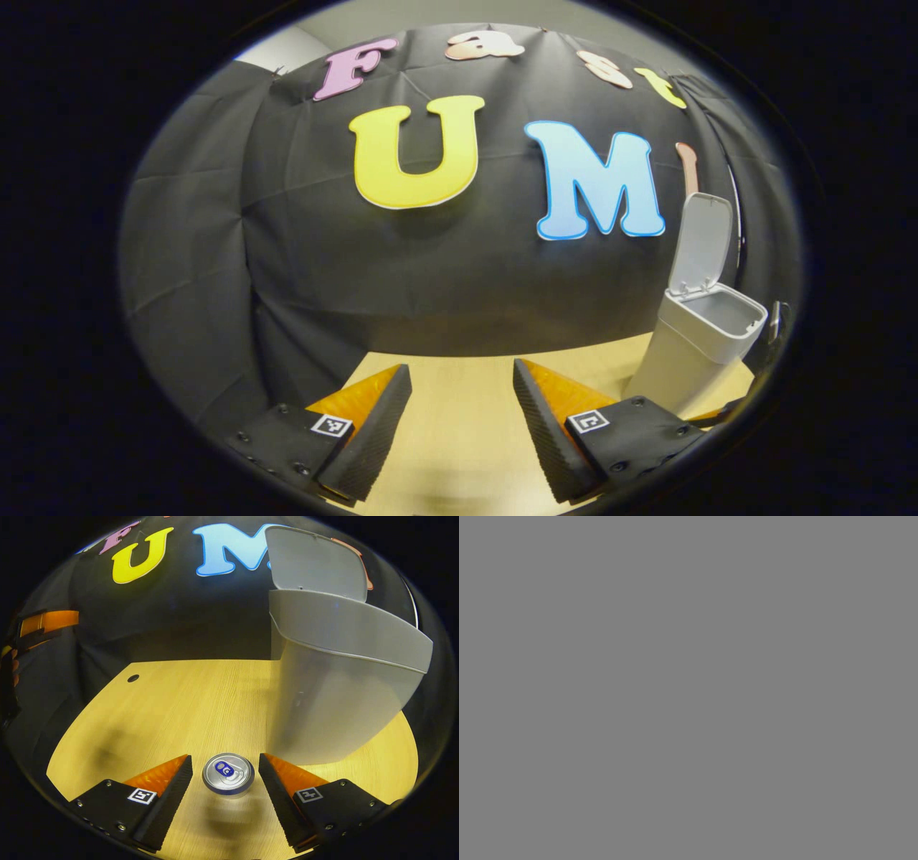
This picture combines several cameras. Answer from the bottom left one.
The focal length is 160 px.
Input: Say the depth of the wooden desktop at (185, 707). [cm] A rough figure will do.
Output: 39 cm.
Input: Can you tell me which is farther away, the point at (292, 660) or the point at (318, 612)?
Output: The point at (292, 660).
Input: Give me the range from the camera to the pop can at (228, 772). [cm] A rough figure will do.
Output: 13 cm.
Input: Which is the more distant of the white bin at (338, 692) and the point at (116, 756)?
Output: The point at (116, 756).
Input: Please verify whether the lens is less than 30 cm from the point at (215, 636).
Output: No.
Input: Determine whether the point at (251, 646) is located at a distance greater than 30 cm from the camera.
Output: Yes.
